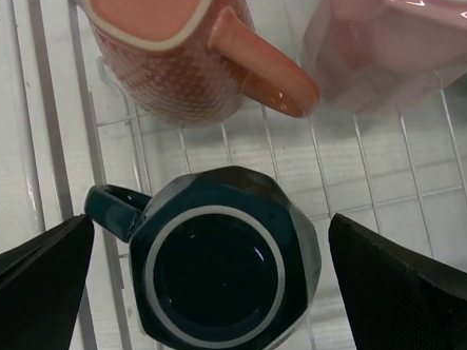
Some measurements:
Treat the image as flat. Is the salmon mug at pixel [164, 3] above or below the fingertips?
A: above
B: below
A: above
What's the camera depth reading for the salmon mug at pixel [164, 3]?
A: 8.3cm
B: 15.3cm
B: 15.3cm
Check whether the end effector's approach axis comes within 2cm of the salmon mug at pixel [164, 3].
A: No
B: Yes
A: No
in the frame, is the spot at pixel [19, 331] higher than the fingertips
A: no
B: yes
A: no
